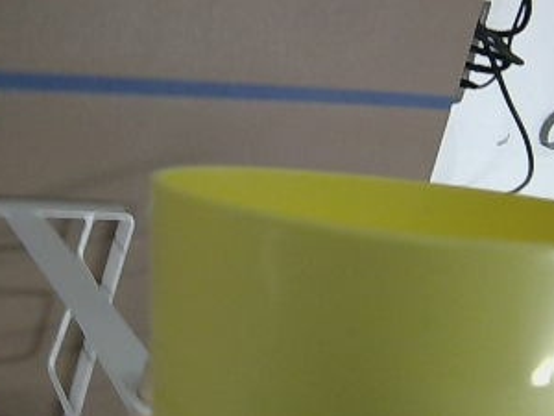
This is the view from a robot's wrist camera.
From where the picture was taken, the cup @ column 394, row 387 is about 112 millimeters away.
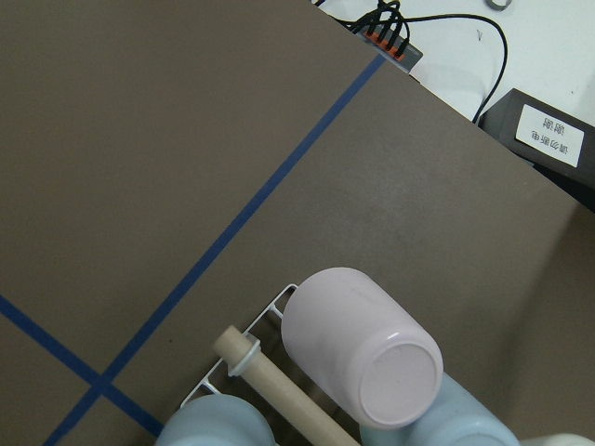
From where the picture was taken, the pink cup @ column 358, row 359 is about 219 millimeters away.
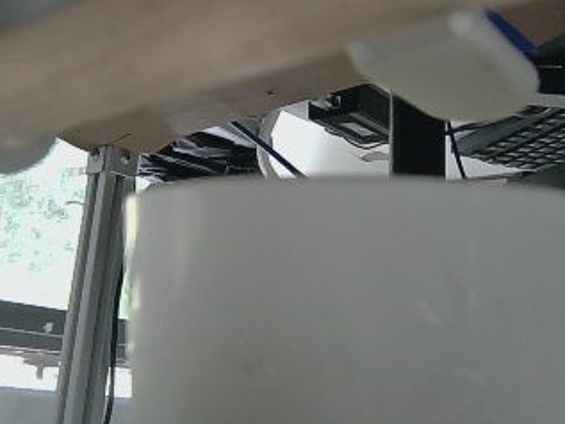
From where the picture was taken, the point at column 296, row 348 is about 89 millimeters away.
